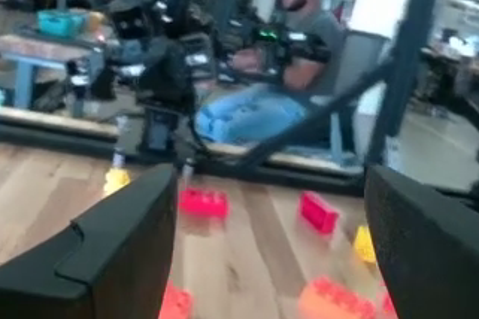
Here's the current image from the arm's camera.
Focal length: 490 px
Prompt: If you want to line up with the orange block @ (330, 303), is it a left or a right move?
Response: Right

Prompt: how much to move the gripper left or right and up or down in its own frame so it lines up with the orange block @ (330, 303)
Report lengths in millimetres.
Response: Right 78 millimetres; down 278 millimetres

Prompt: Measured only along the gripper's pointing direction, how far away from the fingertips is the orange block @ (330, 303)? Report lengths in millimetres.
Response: 270 millimetres

